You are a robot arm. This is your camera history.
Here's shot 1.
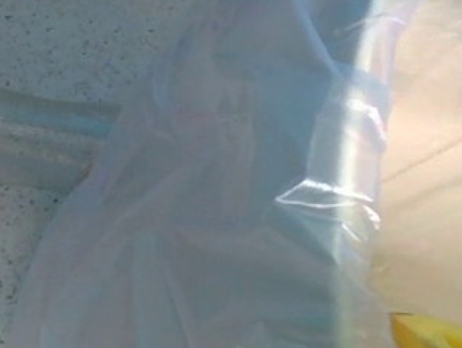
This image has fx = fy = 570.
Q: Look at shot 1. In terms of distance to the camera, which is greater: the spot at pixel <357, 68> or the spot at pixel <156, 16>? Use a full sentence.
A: When the spot at pixel <357, 68> and the spot at pixel <156, 16> are compared by camera distance, the farther is the spot at pixel <156, 16>.
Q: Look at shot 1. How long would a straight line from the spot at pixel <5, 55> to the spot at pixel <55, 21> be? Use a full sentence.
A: The Euclidean distance from the spot at pixel <5, 55> to the spot at pixel <55, 21> measures 0.048 m.
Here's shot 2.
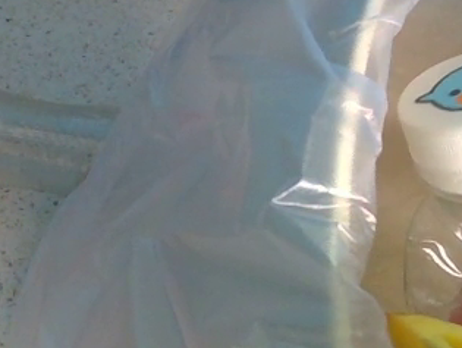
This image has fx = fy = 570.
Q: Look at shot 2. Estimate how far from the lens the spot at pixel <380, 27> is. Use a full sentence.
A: The camera is separated from the spot at pixel <380, 27> by 0.086 m.
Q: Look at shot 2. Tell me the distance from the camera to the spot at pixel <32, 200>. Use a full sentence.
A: The spot at pixel <32, 200> appears at a camera distance of 0.349 m.
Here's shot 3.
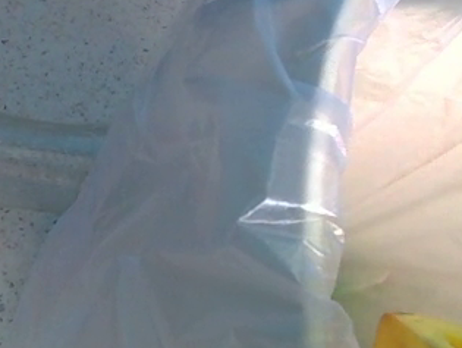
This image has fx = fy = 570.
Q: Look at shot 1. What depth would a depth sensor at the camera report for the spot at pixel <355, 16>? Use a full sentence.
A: The distance from the camera to the spot at pixel <355, 16> is 0.113 m.
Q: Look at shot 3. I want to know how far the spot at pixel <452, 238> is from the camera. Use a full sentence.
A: Along the camera's viewing axis, the spot at pixel <452, 238> is 0.320 m out.
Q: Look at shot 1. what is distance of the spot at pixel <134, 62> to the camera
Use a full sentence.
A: The image puts the spot at pixel <134, 62> at a depth of 0.417 m.
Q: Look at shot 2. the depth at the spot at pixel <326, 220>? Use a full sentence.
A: Seen from the camera, the spot at pixel <326, 220> lies at a depth of 0.075 m.
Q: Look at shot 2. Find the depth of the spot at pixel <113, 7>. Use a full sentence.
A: In camera coordinates, the spot at pixel <113, 7> has a depth of 0.425 m.
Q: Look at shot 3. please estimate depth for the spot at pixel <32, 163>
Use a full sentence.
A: From where the picture was taken, the spot at pixel <32, 163> is about 0.322 m away.
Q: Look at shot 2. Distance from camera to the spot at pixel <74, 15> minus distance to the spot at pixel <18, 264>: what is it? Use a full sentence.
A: With the spot at pixel <18, 264> set to zero depth, the spot at pixel <74, 15> sits at 0.073 m.
